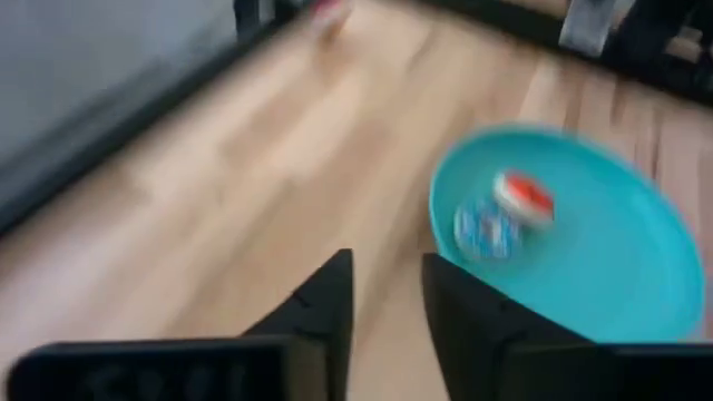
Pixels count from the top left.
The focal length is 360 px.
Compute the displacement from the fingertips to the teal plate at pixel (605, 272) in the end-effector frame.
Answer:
right 7 inches, then down 4 inches, then forward 6 inches
